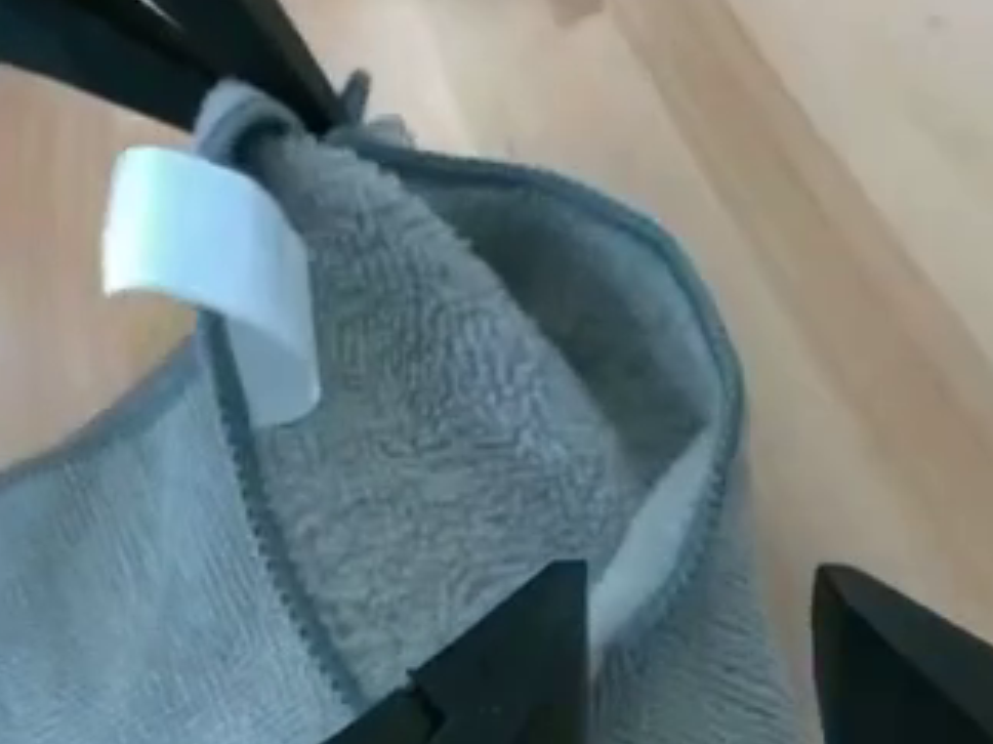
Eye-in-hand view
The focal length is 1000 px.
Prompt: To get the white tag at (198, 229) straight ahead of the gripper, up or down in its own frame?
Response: Up

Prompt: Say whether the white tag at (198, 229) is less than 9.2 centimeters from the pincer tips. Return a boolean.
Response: True

